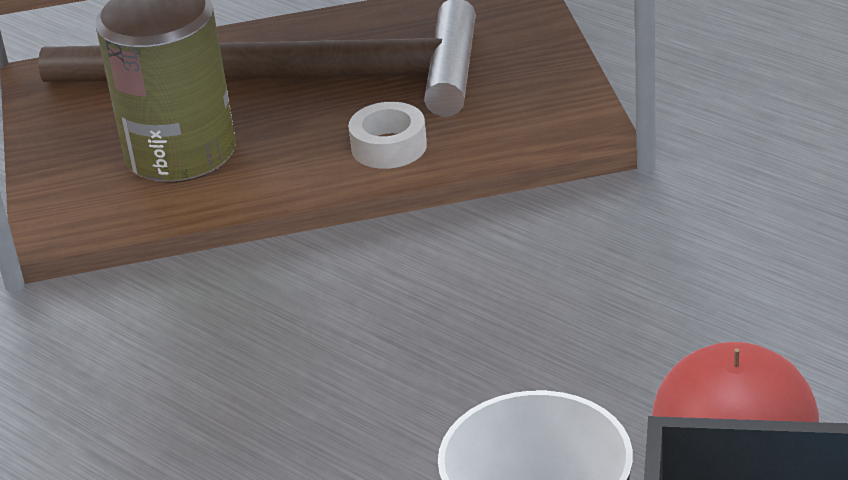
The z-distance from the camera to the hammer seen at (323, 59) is 128 centimeters.
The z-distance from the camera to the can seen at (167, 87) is 116 centimeters.
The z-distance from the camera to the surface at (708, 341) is 106 centimeters.
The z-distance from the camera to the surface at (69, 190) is 121 centimeters.
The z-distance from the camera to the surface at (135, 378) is 108 centimeters.
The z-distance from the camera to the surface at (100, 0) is 144 centimeters.
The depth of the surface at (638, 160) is 120 centimeters.
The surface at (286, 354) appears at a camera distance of 109 centimeters.
